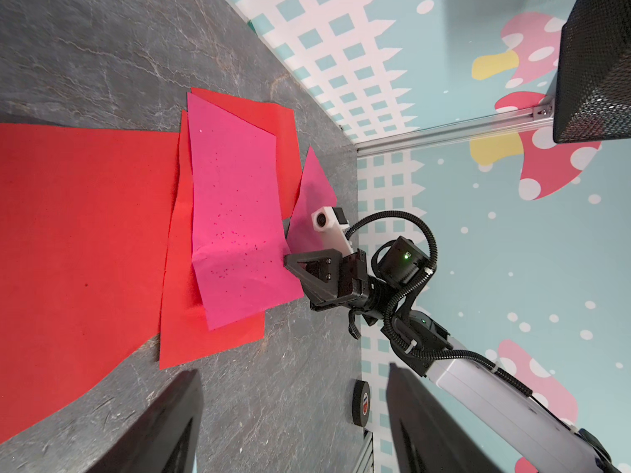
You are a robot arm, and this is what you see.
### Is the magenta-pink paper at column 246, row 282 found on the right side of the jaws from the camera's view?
No.

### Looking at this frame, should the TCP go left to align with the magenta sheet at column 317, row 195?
No.

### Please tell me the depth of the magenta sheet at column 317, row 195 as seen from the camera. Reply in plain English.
Judging by eye, the magenta sheet at column 317, row 195 is 50.7 centimetres from the camera.

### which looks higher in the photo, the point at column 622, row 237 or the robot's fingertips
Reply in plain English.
In the photo, the point at column 622, row 237 appears higher than the robot's fingertips.

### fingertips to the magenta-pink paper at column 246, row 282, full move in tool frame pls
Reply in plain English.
Measured from the fingertips in the gripper's frame, the magenta-pink paper at column 246, row 282 lies 5.0 centimetres to the left, 10.4 centimetres down and 19.7 centimetres forward.

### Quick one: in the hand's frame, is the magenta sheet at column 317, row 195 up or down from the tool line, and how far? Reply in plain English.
For the arm to point straight at the magenta sheet at column 317, row 195, its up/down shift in the gripper's own frame is 8.7 centimetres down.

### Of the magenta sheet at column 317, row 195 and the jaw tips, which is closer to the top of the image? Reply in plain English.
The magenta sheet at column 317, row 195 is closer to the top edge than the jaw tips.

